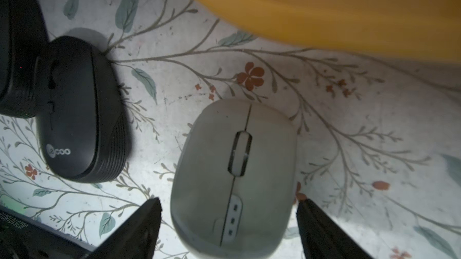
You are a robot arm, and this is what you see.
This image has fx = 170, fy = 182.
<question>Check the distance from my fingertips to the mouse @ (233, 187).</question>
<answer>0.021 m</answer>
